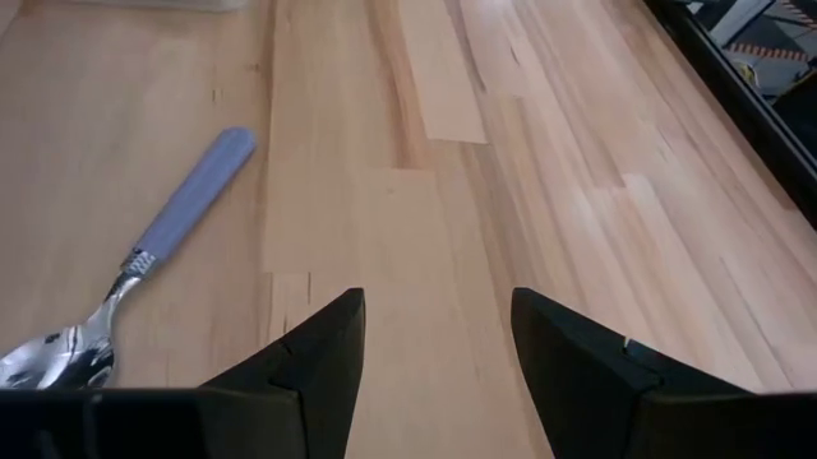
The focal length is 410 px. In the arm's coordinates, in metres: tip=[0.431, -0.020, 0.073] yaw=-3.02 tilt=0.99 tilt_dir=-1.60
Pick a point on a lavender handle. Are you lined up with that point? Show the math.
Lavender handle: at (192, 198)
Spot straight below the gripper: (386, 383)
Offset right in the picture ≈ -0.097 m
Offset up in the picture ≈ 0.075 m
Picture right, in the arm's axes = (cos(yaw), sin(yaw)) = (cos(-3.02), sin(-3.02)) = (-0.993, -0.121)
Picture up, in the arm's axes = (-sin(yaw), cos(yaw)) = (0.121, -0.993)
Move = offset right × picture right + offset up × picture up = -0.097 × (-0.993, -0.121) + 0.075 × (0.121, -0.993) = (0.105, -0.063) m
Target = tip + move = (0.431, -0.020) + (0.105, -0.063) = (0.536, -0.083) m
Length of the move = √(0.105² + (-0.063)²) = 0.122 m
Lined up (within 0.02 m)? 0.122 ≥ 0.02, so no
